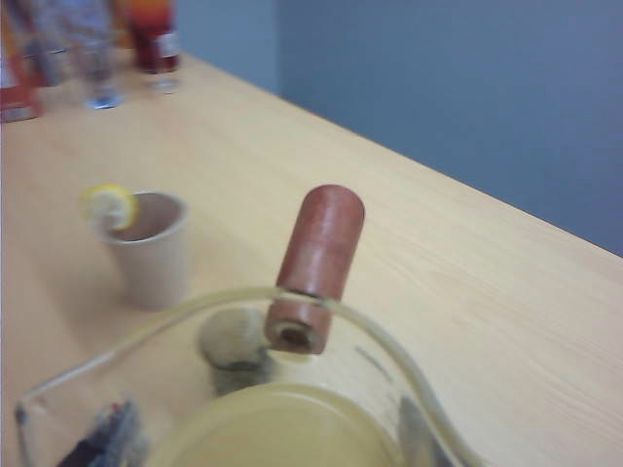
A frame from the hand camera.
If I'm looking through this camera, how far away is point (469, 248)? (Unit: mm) 514mm
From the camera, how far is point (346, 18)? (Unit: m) 2.071m
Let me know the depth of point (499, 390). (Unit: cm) 36.9cm
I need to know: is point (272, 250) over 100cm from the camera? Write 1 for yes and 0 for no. 0
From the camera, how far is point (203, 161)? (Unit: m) 0.644m
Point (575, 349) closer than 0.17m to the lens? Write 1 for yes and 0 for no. 0
